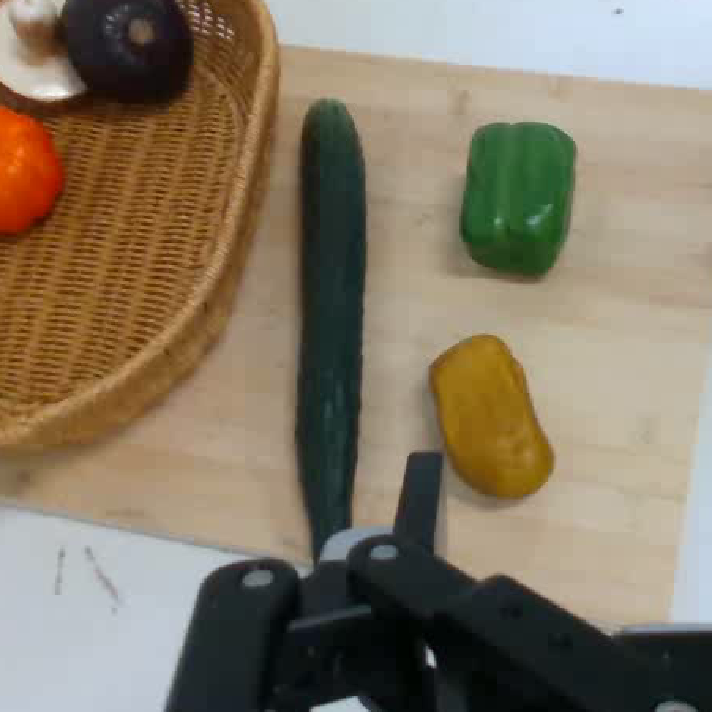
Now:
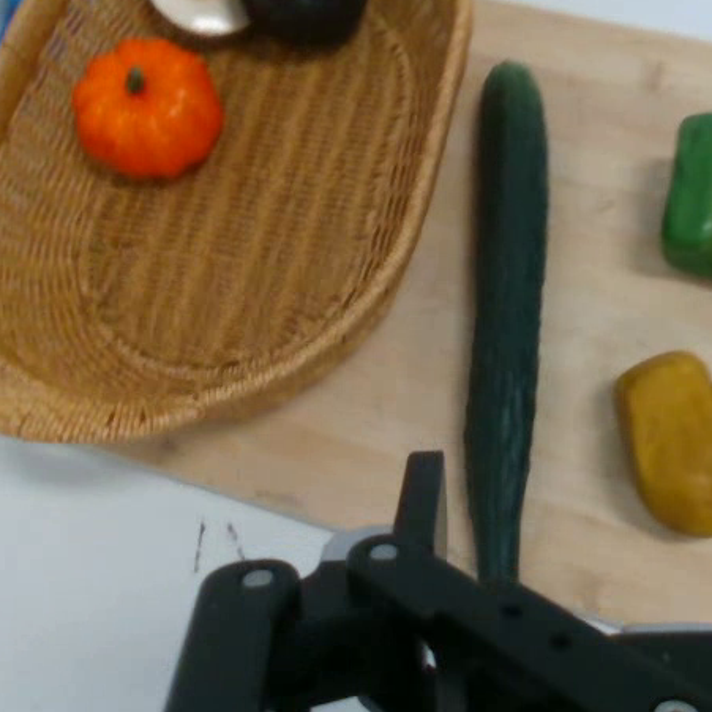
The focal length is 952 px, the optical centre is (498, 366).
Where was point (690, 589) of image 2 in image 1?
[510, 549]
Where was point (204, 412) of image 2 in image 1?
[38, 429]
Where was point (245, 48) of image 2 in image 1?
[86, 110]
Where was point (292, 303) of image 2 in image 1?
[134, 333]
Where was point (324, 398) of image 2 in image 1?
[168, 416]
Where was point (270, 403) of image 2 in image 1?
[112, 423]
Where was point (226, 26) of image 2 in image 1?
[64, 91]
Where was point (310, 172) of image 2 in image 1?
[148, 214]
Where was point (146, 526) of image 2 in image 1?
[5, 553]
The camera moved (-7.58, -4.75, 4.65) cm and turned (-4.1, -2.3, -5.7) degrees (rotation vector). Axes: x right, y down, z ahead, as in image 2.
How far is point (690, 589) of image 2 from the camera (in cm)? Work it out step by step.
Match in image 1: (510, 549)
Lens distortion: small
Corrected for the turn = (510, 549) rotated by (4.1, 2.3, 5.7) degrees = (533, 482)
Parallax in x = 533 - 690 = -157 px
Pixels from centre = 533 - 498 = 35 px
Depth = (focal length × move right - pixels from centre × move ahead) / parallax = (952 × (-7.58) - 35 × 4.65) / (-157) = (-7216.16 - 162.75) / (-157) = -7378.91 / (-157) = 47.0 cm
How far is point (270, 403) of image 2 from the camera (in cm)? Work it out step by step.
Match in image 1: (112, 423)
Lens distortion: small
Corrected for the turn = (112, 423) rotated by (4.1, 2.3, 5.7) degrees = (156, 318)
Parallax in x = 156 - 270 = -114 px
Pixels from centre = 156 - 498 = -342 px
Depth = (focal length × move right - pixels from centre × move ahead) / parallax = (952 × (-7.58) - (-342) × 4.65) / (-114) = (-7216.16 - (-1590.3)) / (-114) = -5625.86 / (-114) = 49.3 cm
